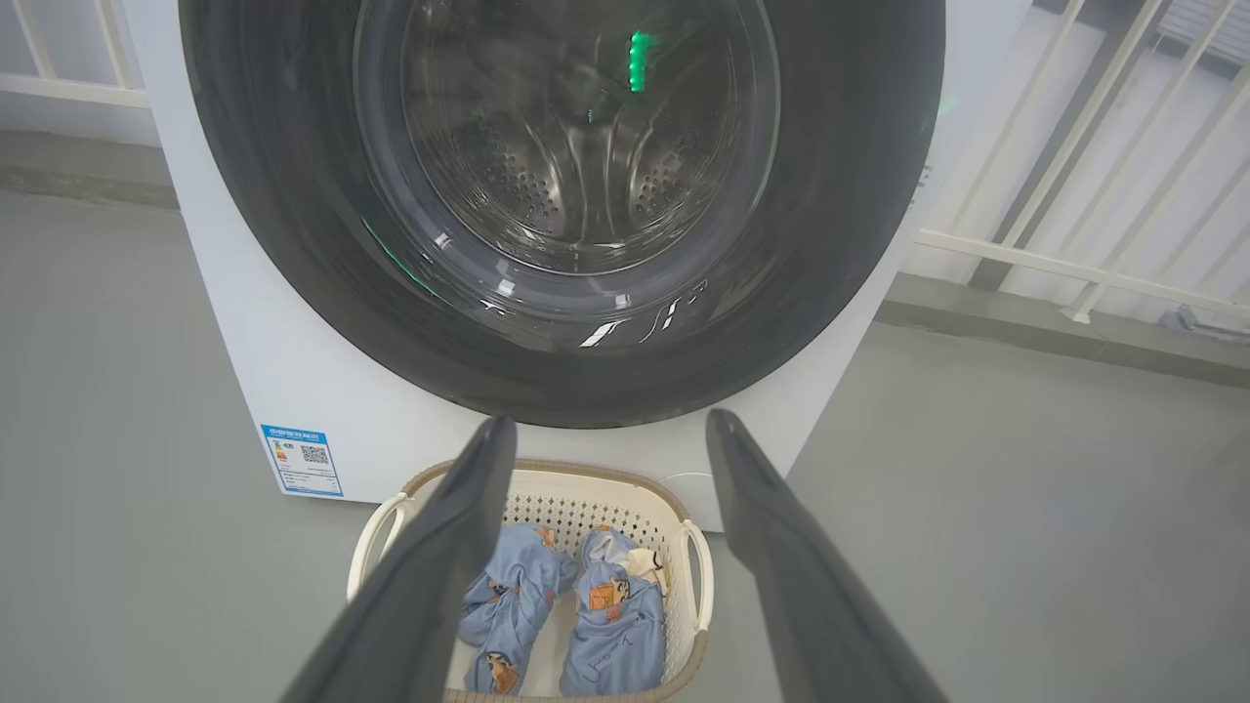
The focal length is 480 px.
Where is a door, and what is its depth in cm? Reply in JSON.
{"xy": [839, 214], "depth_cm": 34.3}
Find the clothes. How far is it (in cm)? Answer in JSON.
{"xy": [605, 626], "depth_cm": 42.9}
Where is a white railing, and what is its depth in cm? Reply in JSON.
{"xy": [1075, 265], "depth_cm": 121.3}
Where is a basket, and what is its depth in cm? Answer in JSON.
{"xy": [684, 528], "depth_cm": 47.0}
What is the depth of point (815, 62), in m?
0.296
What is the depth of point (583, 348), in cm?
41.4
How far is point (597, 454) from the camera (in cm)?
52.0
